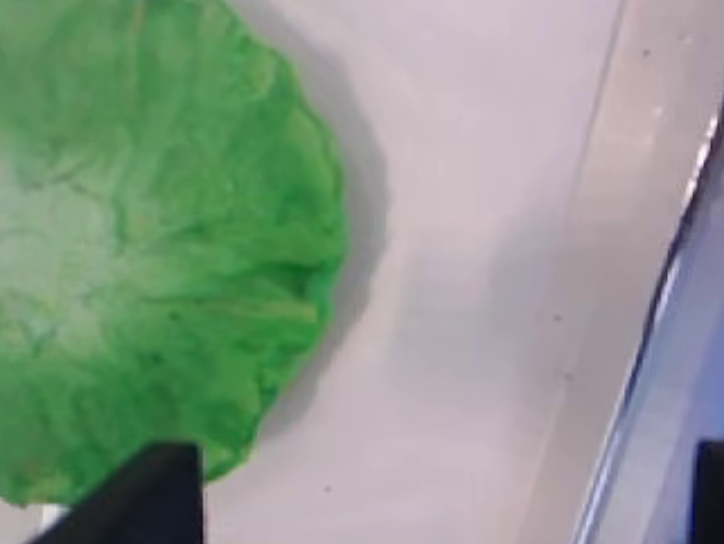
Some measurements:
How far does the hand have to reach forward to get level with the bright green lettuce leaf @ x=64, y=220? About 115 mm.
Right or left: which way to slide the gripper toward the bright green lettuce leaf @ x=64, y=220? Left.
